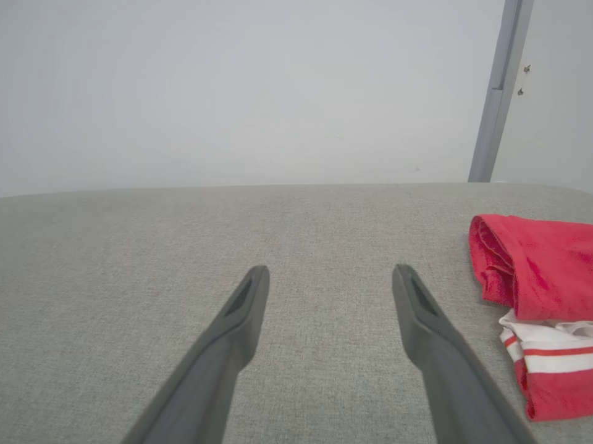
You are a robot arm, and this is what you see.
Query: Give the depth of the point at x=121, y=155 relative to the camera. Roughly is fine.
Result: About 26 inches
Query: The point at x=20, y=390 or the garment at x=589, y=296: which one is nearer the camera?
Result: The garment at x=589, y=296
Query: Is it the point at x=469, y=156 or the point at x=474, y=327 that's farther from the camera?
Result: The point at x=469, y=156
